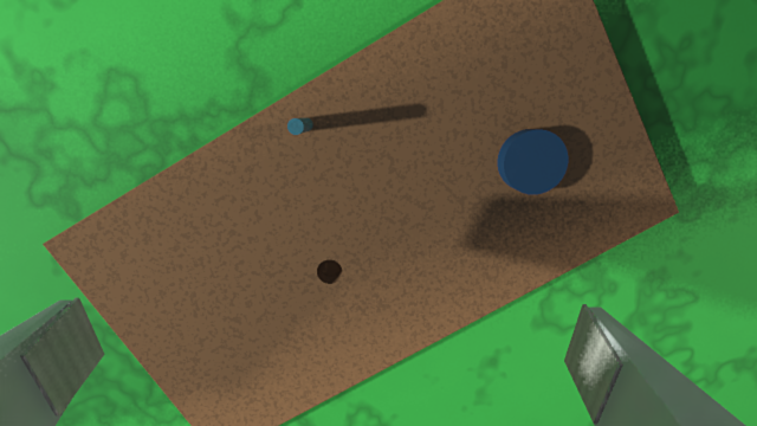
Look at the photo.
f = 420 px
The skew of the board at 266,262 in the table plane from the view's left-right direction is 30°.
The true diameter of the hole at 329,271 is 1 cm.
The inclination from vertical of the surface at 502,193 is 90°.
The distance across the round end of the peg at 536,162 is 2 cm.
